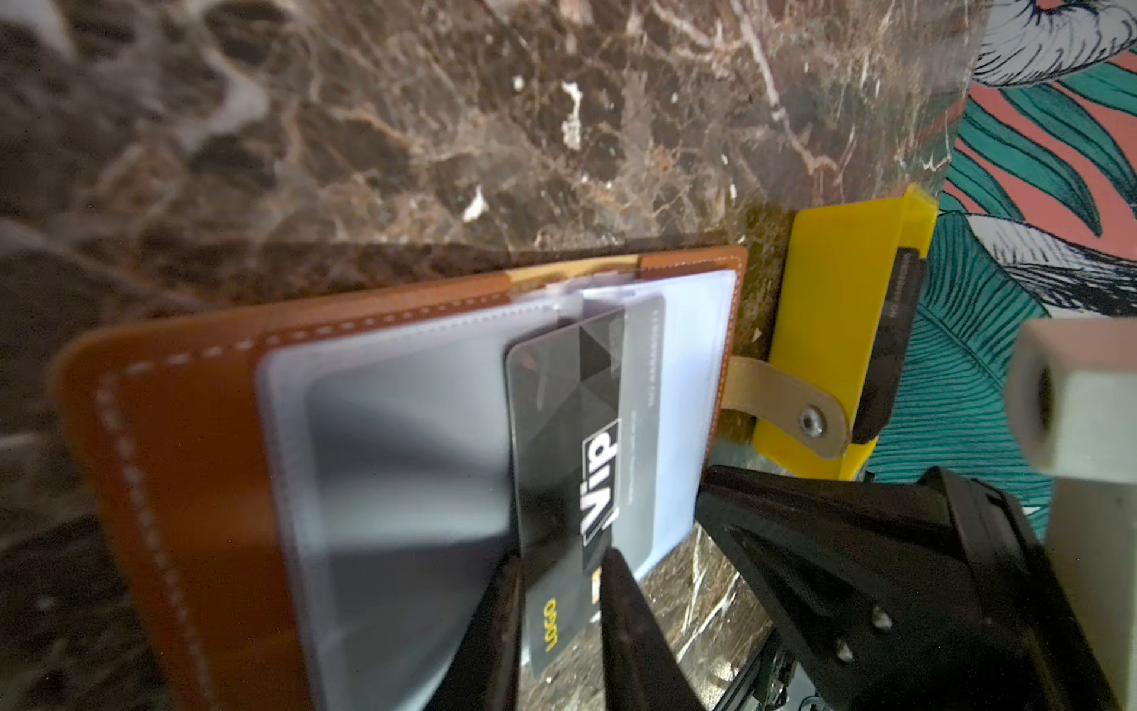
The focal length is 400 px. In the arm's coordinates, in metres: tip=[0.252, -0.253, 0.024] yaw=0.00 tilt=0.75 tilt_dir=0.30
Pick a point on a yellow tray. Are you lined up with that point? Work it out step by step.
Yellow tray: at (825, 308)
Where the gripper would land, going straight down: (545, 565)
Gap right in the image ~ 0.149 m
Gap up in the image ~ 0.042 m
Image right, in the arm's axes = (cos(yaw), sin(yaw)) = (cos(0.00), sin(0.00)) = (1.000, 0.000)
Image up, in the arm's axes = (-sin(yaw), cos(yaw)) = (0.000, 1.000)
Move = gap right * image right + gap up * image up = 0.149 * (1.000, 0.000) + 0.042 * (0.000, 1.000) = (0.149, 0.042) m
New position = tip + move = (0.252, -0.253) + (0.149, 0.042) = (0.401, -0.211) m
Length of the move = sqrt(0.149**2 + 0.042**2) = 0.155 m
Lined up (within 0.02 m)? 0.155 >= 0.02, so no
